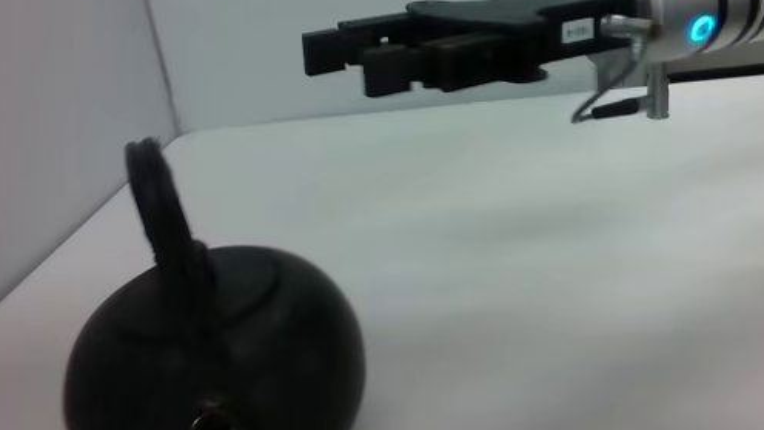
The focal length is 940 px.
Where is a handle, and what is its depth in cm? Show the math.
Location: (182, 265)
Edge pixels: (142, 141), (203, 327)
Size in pixels = sqrt((203 - 142)^2 + (327 - 141)^2) = 196 px
Actual size ≈ 8.1 cm
Distance = focal length * actual size / size in pixels = 940 * 8.1 / 196 = 38.8 cm
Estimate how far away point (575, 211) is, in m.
0.608
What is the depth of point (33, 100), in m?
0.692
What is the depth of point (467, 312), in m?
0.518
